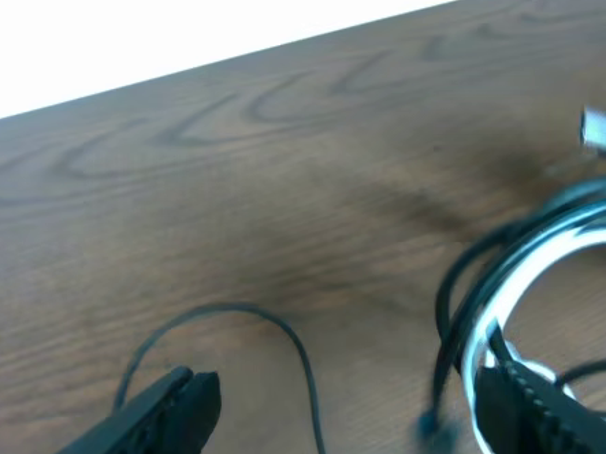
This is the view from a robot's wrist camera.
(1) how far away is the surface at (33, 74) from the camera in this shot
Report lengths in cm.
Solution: 50.5 cm
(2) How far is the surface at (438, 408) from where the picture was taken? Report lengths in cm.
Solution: 33.4 cm
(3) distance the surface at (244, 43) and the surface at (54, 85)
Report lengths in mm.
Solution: 219 mm
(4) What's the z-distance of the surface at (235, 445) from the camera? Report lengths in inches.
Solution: 13.1 in
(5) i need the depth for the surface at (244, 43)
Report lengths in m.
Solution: 0.558 m
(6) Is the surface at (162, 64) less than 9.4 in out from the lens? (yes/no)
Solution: no
